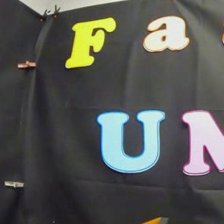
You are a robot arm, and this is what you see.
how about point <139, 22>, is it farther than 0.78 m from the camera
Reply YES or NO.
YES
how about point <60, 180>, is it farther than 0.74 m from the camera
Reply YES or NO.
YES
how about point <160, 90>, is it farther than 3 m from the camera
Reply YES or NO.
NO
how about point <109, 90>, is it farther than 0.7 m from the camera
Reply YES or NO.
YES
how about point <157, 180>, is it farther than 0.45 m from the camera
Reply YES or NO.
YES
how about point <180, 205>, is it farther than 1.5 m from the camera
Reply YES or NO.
NO
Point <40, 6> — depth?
It's about 2.10 m away.
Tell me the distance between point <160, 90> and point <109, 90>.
Estimated: 0.27 m.
